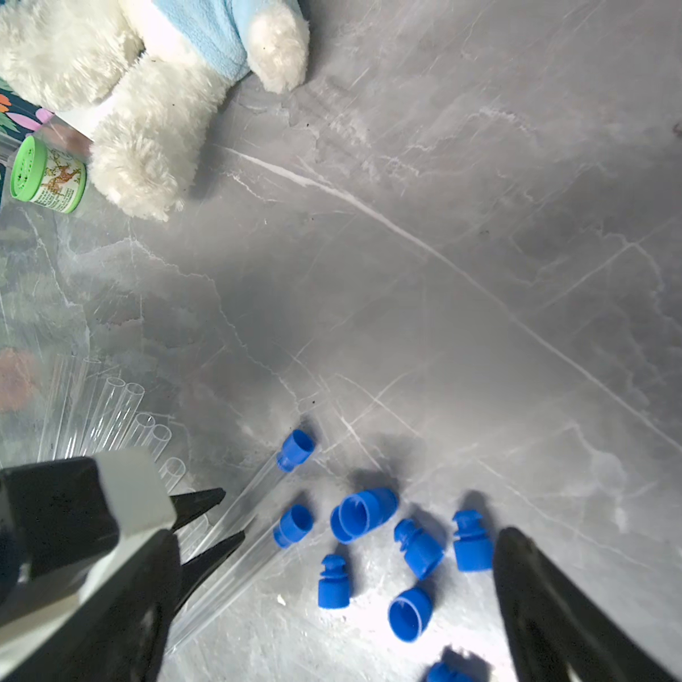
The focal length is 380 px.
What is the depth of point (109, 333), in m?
0.370
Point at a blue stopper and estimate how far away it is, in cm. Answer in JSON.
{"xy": [423, 552], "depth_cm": 16.3}
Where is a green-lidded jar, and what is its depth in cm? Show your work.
Location: (48, 174)
Opposite edges: (39, 204), (57, 150)
Size in pixels = √((57 - 39)² + (204 - 150)²) = 57 px
Actual size ≈ 6.1 cm
Distance from the camera = focal length · actual size / size in pixels = 380 · 6.1 / 57 = 40.7 cm
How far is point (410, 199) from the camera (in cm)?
20.5
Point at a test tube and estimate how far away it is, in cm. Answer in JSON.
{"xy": [298, 446], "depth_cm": 20.9}
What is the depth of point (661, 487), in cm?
13.3
